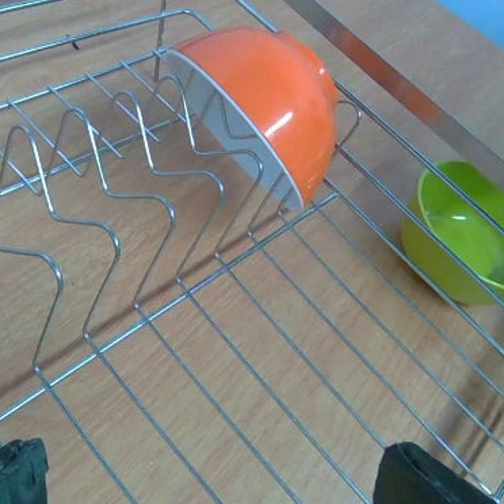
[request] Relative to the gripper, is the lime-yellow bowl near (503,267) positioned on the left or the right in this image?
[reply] Right
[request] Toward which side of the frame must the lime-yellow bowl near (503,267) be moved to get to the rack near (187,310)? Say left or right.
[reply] Left
